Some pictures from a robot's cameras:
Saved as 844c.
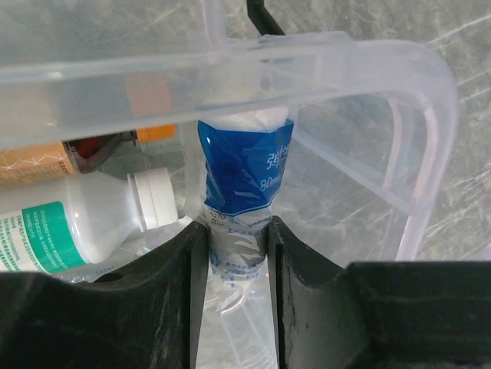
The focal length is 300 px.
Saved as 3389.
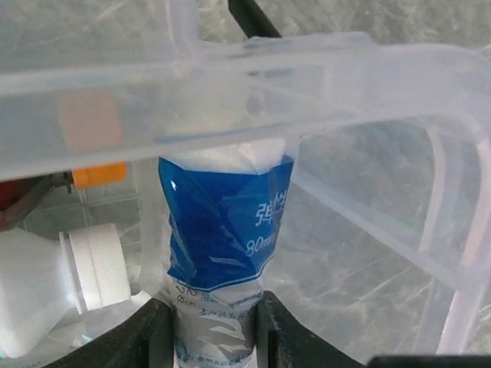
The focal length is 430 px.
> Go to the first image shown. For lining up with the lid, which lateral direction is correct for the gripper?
left
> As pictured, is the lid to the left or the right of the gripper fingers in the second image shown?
left
